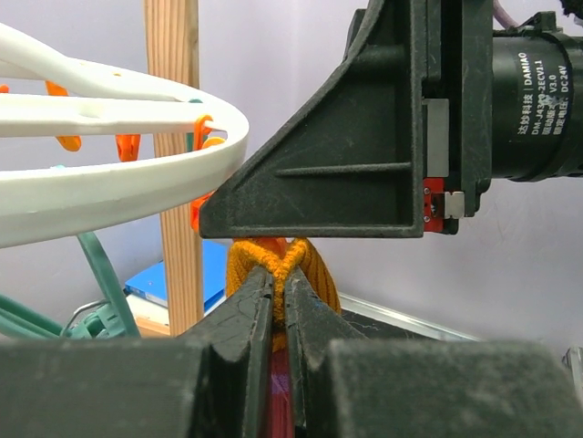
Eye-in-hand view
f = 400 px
Query: Need the farther of the sock near (276, 261) and the spot at (379, 271) from the camera.
Result: spot at (379, 271)
Query: Need the farther of the spot at (244, 224) and the spot at (151, 259) from the camera.
Result: spot at (151, 259)
Query: Need the farther of the spot at (330, 173) and the spot at (189, 20) from the camera.
Result: spot at (189, 20)
Query: how far is the spot at (189, 20) from the sock near (276, 261) in real life
I need it in cm. Leave out the unit.
Result: 28.6
Query: In this picture, how far from the camera is the spot at (249, 259) in cm? Leave out the unit.
Result: 13.6
Query: the depth at the spot at (444, 57) in cm? Leave out the unit.
Result: 13.8
Query: Compute the norm of the vector from the spot at (379, 271) to the spot at (249, 259). I need it in cm. Leave out the unit.
Result: 61.4
